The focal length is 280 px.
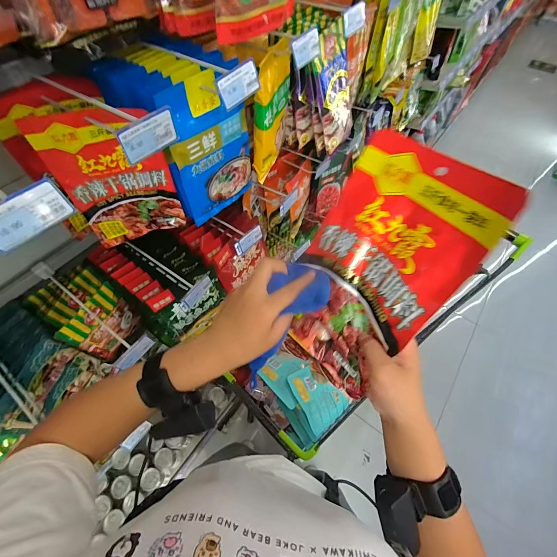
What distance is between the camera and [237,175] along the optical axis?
65.8cm

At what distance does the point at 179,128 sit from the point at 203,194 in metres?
0.146

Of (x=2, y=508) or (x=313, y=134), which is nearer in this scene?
(x=2, y=508)

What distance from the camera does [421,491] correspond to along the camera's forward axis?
0.924 ft

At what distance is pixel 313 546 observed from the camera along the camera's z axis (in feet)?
0.699

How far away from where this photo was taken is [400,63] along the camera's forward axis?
1.125 metres

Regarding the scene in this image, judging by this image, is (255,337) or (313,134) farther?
(313,134)

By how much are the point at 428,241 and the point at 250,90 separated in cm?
36.5

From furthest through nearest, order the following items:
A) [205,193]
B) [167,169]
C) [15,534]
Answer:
[205,193] > [167,169] > [15,534]

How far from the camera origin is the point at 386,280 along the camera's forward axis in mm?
293

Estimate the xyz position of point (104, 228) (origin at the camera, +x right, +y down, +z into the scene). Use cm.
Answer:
(-36.7, -10.5, 58.7)

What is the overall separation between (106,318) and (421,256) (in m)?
0.754

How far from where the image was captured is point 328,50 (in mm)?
645

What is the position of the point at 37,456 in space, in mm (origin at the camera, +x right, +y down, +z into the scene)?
(-224, 166, 259)

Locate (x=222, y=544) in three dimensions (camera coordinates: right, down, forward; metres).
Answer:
(-0.040, 0.189, 0.198)

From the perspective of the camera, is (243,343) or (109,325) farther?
(109,325)

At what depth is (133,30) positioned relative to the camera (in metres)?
0.429

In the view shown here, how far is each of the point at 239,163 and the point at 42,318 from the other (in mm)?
588

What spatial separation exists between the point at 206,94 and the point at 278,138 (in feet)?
0.707

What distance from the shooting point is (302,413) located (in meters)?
0.693

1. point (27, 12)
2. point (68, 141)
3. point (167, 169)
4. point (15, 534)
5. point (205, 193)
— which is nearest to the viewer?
point (15, 534)

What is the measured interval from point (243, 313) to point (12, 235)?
0.248 meters

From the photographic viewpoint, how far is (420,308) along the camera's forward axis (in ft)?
0.871
